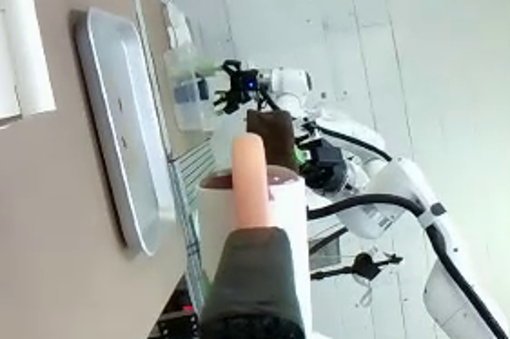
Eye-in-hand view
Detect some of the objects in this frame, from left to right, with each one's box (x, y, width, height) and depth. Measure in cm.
gray metal tray: [76, 9, 98, 247], 99.0 cm
clear plastic container: [163, 42, 53, 90], 234.9 cm

